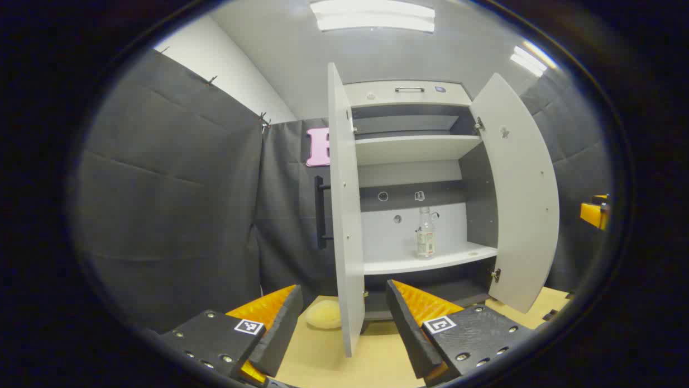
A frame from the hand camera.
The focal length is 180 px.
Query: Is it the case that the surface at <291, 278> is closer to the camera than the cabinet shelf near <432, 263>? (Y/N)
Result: N.
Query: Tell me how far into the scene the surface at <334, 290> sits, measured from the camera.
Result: 0.961 m.
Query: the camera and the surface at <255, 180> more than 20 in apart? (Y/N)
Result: Y.
